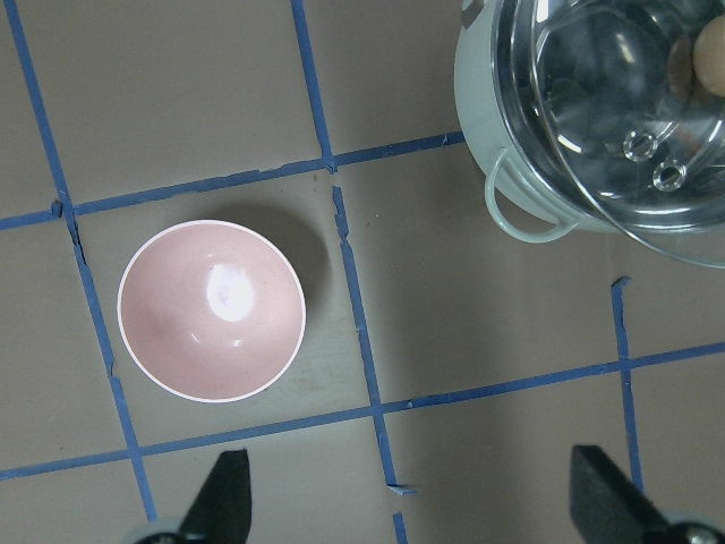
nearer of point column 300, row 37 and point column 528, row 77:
point column 528, row 77
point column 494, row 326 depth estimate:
48.8 cm
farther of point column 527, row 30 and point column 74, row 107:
point column 74, row 107
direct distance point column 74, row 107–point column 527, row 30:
37.4 cm
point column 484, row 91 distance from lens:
34.6 cm
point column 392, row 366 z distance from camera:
49.4 cm
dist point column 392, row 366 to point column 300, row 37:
30.2 cm
